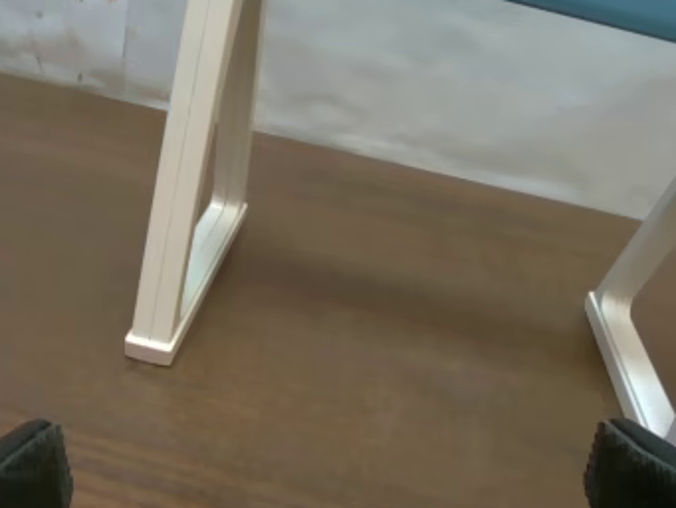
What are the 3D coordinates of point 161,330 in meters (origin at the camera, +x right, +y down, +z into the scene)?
(-0.092, 0.040, 0.339)

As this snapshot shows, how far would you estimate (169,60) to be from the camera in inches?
23.58

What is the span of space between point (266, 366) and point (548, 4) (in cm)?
22.8

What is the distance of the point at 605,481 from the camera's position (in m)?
0.091

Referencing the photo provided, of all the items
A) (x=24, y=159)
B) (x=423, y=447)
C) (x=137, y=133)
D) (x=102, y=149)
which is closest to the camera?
(x=423, y=447)

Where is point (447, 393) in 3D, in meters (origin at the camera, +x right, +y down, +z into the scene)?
(0.061, 0.079, 0.373)

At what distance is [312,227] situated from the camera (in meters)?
0.493

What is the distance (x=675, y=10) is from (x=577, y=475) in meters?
0.229

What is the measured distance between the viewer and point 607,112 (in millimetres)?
597

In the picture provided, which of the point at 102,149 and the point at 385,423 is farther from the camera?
the point at 102,149

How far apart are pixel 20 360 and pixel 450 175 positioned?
17.06 inches

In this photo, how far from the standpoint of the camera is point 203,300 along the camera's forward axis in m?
0.394

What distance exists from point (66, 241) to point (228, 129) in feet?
0.414

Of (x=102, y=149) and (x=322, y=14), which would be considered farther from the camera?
(x=322, y=14)

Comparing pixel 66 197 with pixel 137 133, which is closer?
pixel 66 197

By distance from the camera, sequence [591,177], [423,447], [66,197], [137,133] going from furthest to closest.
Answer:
[591,177] → [137,133] → [66,197] → [423,447]

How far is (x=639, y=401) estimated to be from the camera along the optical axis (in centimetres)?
38.2

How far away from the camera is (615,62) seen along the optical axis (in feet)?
1.887

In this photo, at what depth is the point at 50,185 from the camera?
46.6 centimetres

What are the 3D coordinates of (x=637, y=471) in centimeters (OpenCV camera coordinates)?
(3.7, 2.7, 8.2)

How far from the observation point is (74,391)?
0.315 meters

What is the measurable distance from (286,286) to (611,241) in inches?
12.73

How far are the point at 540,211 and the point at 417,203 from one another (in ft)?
0.411
